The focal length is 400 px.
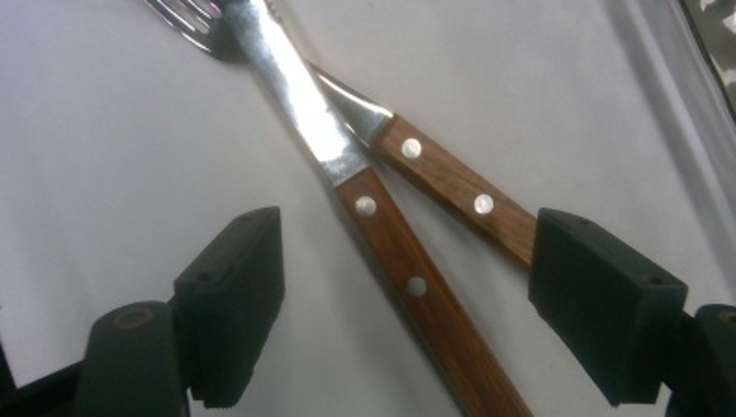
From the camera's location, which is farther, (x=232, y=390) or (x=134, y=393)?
(x=232, y=390)

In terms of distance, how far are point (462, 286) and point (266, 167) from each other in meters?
0.074

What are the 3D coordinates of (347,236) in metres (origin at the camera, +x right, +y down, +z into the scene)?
(-0.006, 0.009, 0.129)

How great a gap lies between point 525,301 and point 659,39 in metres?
0.101

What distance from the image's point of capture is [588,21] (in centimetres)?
13.6

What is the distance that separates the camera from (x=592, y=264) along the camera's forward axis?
0.075 m

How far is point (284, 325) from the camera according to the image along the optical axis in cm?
12.6

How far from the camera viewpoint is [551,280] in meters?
0.089

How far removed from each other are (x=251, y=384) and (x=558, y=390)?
9.8cm

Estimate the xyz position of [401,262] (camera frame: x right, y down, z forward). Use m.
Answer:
(0.010, 0.015, 0.117)

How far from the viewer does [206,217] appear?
4.99 inches

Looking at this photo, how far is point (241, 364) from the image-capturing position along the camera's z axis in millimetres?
71

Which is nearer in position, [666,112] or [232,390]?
[232,390]

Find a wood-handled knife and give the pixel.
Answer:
(399, 262)

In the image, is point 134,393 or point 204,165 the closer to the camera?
point 134,393

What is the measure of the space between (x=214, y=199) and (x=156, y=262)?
2.6 cm

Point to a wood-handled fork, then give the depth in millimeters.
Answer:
(451, 193), 118 millimeters

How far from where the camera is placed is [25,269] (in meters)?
0.124

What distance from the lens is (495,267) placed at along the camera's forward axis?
5.13 inches
